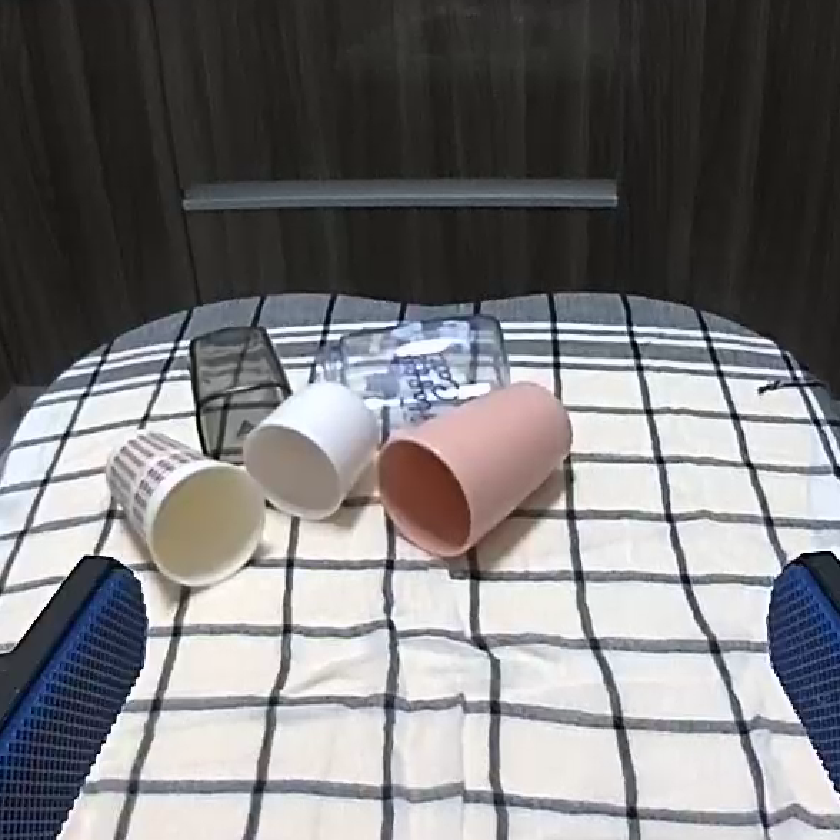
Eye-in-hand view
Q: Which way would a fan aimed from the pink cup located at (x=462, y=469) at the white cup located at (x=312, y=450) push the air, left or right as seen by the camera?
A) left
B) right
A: A) left
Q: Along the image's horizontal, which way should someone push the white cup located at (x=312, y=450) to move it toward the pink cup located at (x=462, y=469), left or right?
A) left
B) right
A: B) right
